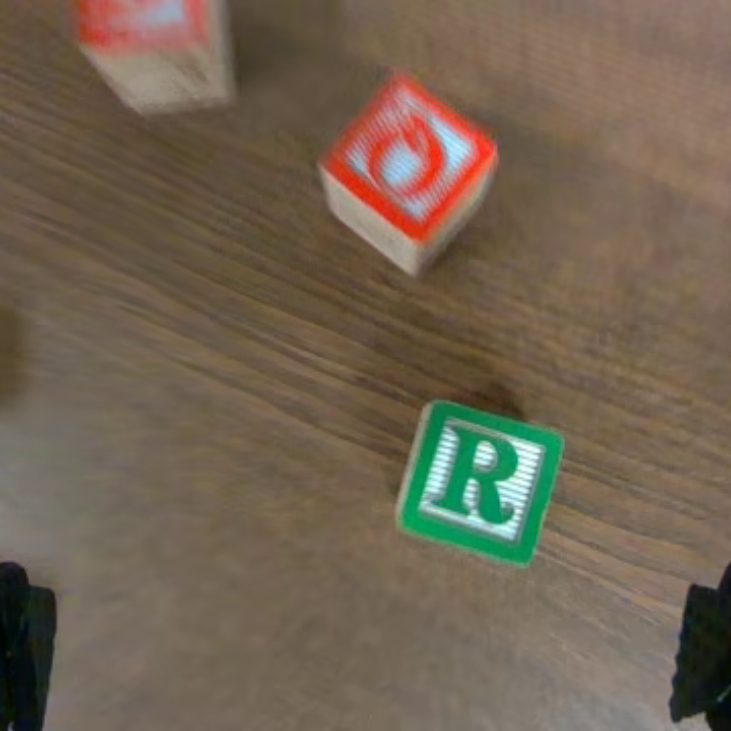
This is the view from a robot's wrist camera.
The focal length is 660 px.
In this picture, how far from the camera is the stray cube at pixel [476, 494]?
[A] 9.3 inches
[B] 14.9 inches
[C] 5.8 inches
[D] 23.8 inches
C

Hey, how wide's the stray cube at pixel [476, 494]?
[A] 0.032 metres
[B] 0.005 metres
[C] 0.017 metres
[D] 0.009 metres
A

